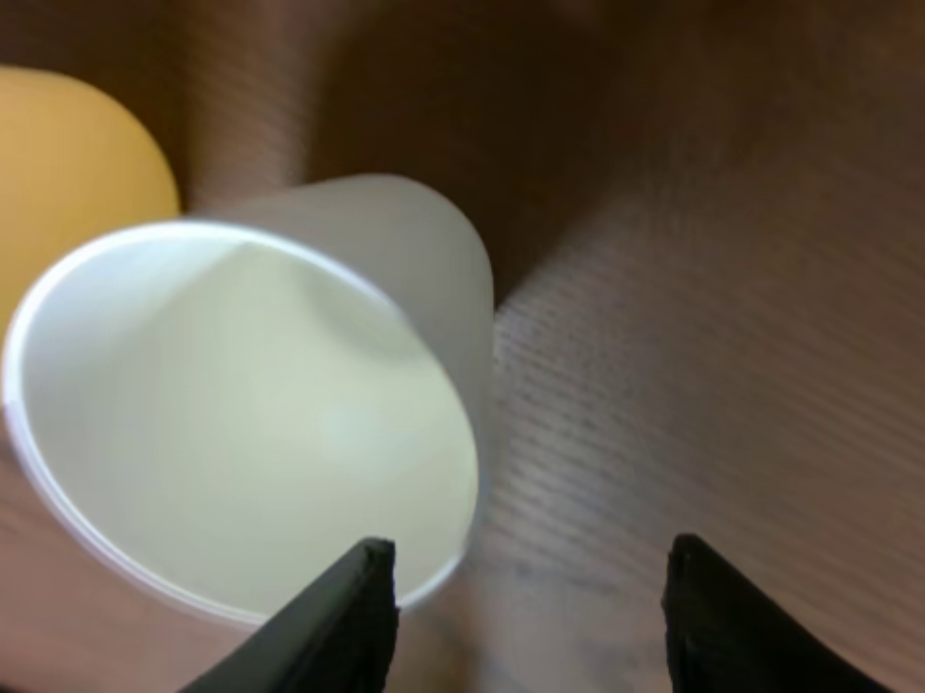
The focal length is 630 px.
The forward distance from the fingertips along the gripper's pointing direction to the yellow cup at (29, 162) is 0.053 meters.
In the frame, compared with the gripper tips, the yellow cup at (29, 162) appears higher.
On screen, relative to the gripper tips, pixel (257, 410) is higher.
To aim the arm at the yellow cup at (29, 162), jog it 0.093 meters left and 0.052 meters up.
